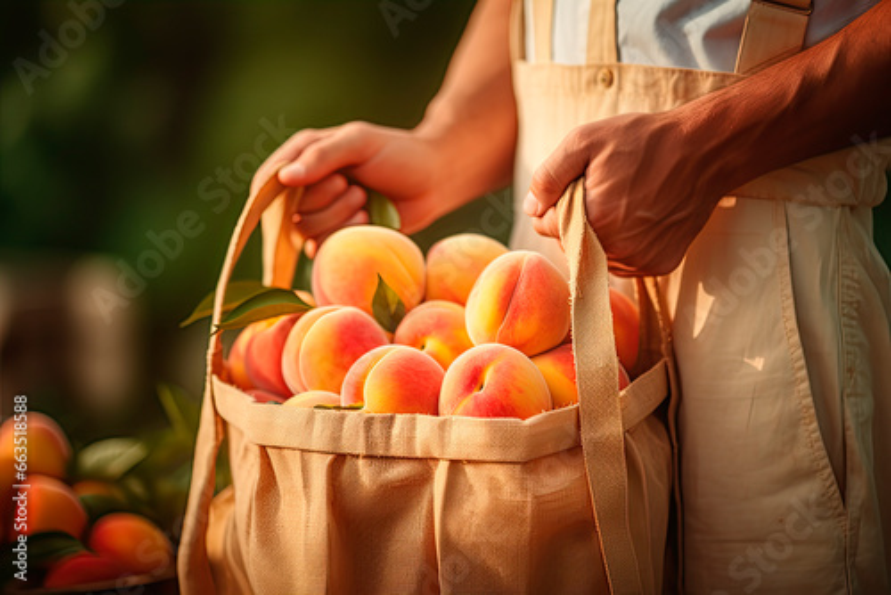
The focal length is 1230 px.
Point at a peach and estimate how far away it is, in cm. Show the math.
Position in the image: (364, 266)
Edge pixels: (312, 271), (423, 264)
Apparent size = sqrt((423 - 312)**2 + (271 - 264)**2) = 111 px
Physical size ~ 7.3 cm
Distance = focal length * physical size / apparent size = 1230 * 7.3 / 111 = 80.9 cm
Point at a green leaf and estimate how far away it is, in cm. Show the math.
Position in the image: (262, 309)
Edge pixels: (214, 330), (302, 300)
Apparent size = sqrt((302 - 214)**2 + (330 - 300)**2) = 93 px
Physical size ~ 5.9 cm
Distance = focal length * physical size / apparent size = 1230 * 5.9 / 93 = 78.0 cm
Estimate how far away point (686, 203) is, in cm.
73.1
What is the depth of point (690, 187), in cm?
72.7
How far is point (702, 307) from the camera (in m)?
0.769
